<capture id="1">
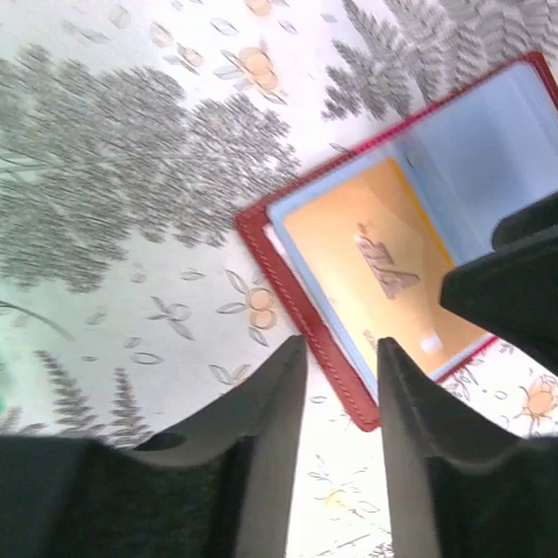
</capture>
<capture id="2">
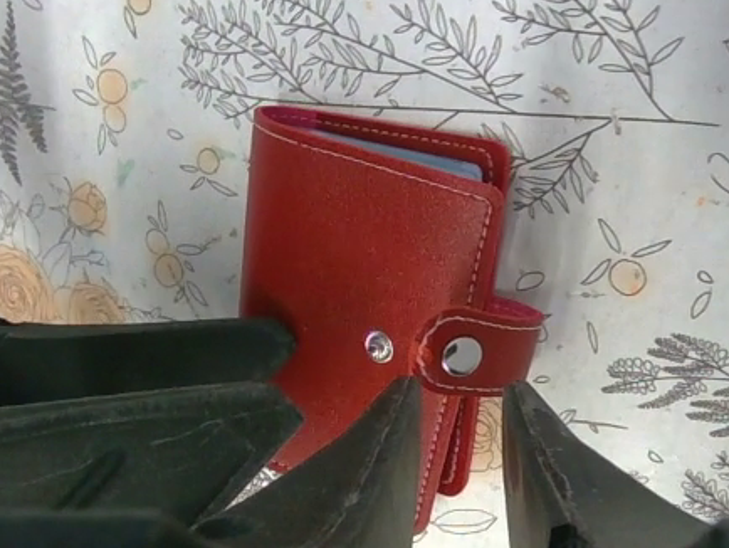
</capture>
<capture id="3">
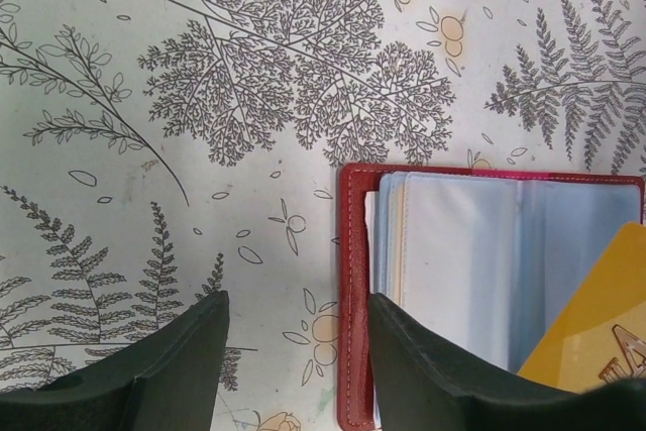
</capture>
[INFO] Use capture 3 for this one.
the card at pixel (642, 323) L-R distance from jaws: 120 mm right
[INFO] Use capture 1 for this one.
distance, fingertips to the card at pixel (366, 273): 57 mm
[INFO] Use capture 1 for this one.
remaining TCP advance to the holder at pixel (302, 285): 45 mm
